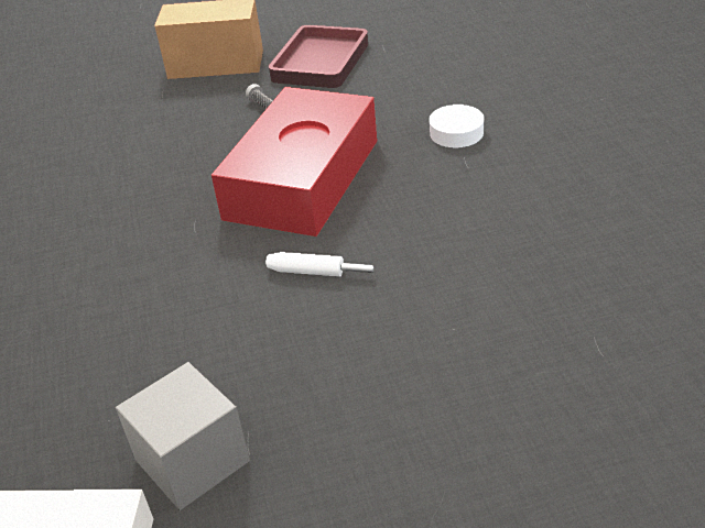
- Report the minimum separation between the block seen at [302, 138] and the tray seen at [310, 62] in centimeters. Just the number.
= 6.0
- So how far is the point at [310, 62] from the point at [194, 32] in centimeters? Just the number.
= 8.8
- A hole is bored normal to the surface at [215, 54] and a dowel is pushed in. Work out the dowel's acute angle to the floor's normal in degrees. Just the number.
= 90
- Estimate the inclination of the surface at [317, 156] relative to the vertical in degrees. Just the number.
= 90
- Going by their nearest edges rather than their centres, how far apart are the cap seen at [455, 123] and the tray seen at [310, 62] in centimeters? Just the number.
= 9.1
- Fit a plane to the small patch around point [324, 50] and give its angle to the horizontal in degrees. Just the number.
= 0
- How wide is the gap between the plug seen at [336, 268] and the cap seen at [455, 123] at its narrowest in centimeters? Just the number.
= 13.1
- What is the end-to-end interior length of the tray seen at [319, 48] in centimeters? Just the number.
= 6.9
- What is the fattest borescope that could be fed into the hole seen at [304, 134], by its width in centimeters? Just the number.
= 3.1
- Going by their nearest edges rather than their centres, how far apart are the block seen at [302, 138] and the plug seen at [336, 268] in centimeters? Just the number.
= 2.5
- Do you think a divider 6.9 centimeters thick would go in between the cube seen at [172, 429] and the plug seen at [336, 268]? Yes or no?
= yes
